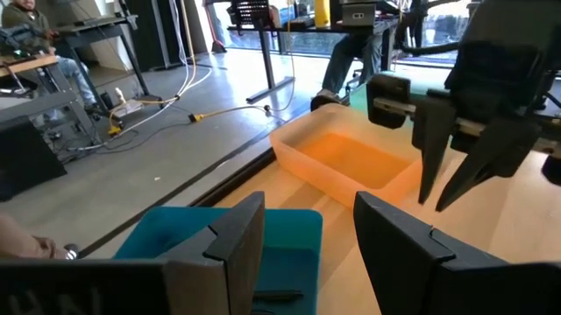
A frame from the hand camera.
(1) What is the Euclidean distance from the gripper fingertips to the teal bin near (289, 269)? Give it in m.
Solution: 0.297
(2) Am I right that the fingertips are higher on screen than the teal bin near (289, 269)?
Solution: yes
